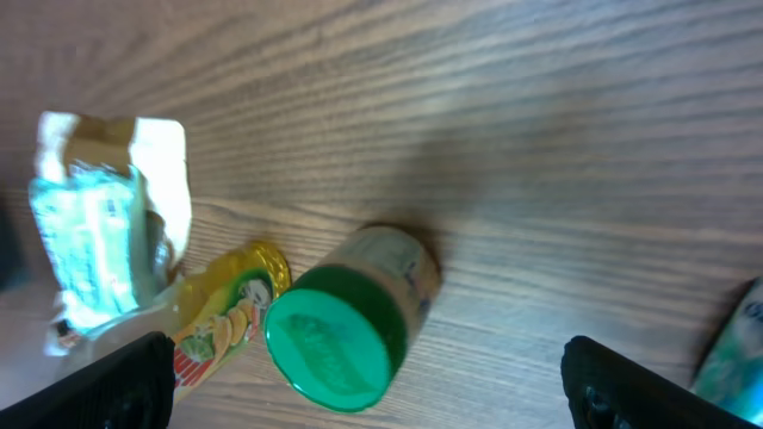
1. Compared with the green-lidded jar, which side is the teal packet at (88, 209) on in the image, left or right?
left
2. Can you tell whether the green-lidded jar is farther from the camera or closer to it than the teal packet?
closer
3. In the robot's view, is the green-lidded jar narrower than 4 in?
yes
4. Vertical direction only, in the image: which way is the teal packet from the green-lidded jar, up or down?
up
